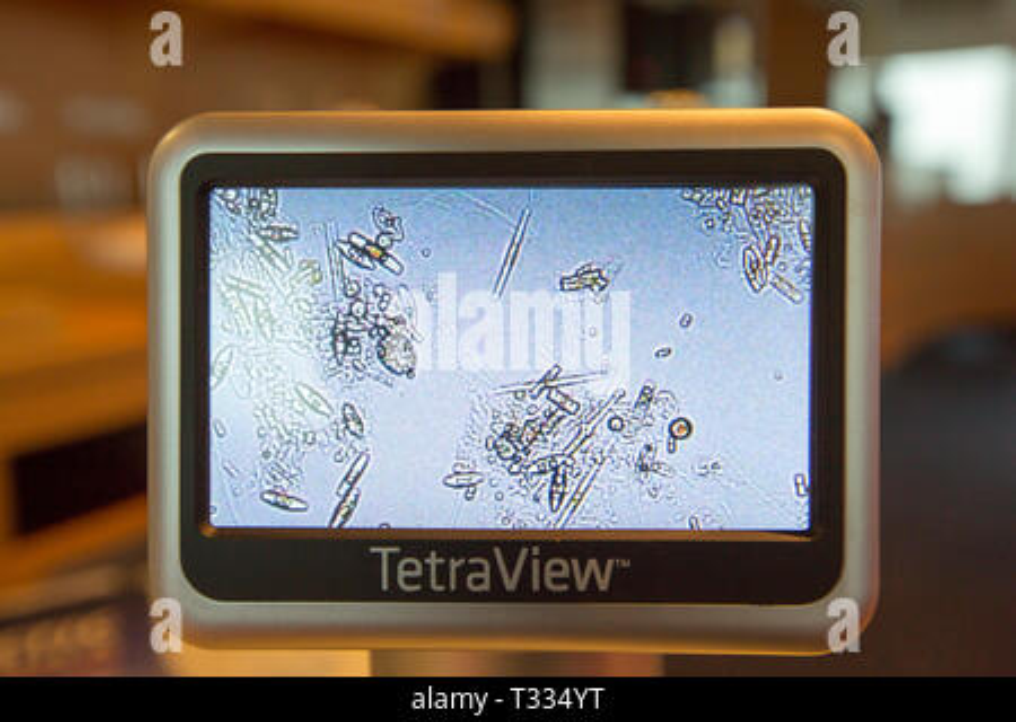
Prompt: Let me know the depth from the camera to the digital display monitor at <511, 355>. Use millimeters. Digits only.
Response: 264

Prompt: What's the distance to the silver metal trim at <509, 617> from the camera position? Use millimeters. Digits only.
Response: 270

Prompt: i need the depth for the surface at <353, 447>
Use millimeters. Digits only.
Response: 266

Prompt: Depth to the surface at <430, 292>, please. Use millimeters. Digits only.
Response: 263

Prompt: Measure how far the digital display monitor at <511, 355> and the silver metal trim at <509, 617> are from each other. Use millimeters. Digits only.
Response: 42

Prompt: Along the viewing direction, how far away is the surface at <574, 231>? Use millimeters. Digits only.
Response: 262

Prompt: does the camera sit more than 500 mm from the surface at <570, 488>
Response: No.

